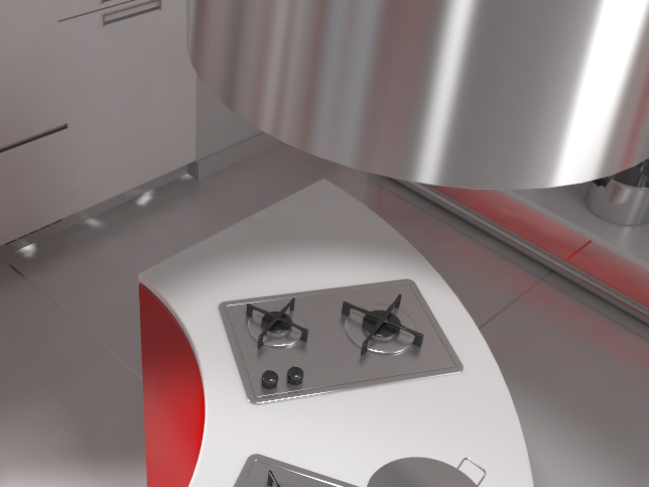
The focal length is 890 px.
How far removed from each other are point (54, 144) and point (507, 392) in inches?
80.1

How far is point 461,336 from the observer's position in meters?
1.91

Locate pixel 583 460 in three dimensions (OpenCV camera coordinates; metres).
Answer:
(0.82, 0.69, 2.82)

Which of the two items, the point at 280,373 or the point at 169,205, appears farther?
the point at 169,205

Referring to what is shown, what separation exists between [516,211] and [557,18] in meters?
3.13

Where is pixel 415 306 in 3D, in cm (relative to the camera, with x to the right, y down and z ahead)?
(20, 14, 196)

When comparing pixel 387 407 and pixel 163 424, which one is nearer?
pixel 387 407

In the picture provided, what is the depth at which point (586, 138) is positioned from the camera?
93cm

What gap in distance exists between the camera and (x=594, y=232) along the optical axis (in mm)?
3099

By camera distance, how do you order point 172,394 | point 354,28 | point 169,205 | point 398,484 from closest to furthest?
point 354,28 < point 398,484 < point 172,394 < point 169,205

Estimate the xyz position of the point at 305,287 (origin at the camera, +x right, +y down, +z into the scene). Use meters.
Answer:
(-0.04, 0.10, 1.98)

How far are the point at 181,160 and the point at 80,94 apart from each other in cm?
65

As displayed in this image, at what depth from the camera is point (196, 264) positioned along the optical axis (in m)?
2.01

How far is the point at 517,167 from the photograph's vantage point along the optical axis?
93 cm

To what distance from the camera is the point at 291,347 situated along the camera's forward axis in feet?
5.98

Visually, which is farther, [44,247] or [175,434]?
[44,247]

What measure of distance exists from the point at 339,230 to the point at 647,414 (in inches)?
58.2

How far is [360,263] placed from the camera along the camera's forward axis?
2072 mm

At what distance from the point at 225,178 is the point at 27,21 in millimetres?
1207

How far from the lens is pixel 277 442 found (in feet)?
5.34

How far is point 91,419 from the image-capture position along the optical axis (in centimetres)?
274

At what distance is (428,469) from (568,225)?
196cm

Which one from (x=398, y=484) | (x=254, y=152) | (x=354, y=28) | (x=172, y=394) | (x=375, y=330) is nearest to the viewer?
(x=354, y=28)
